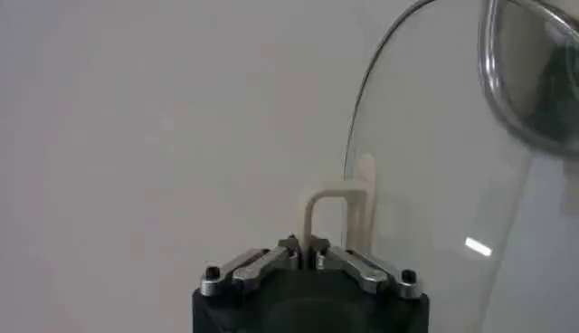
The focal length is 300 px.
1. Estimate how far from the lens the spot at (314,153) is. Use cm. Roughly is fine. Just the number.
51
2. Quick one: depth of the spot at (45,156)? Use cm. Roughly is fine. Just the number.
55
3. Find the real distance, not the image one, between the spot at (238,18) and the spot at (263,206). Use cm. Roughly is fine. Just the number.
31
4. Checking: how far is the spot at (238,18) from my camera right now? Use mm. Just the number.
458
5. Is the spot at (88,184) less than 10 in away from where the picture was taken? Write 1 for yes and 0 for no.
0
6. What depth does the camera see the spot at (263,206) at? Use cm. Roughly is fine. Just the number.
54
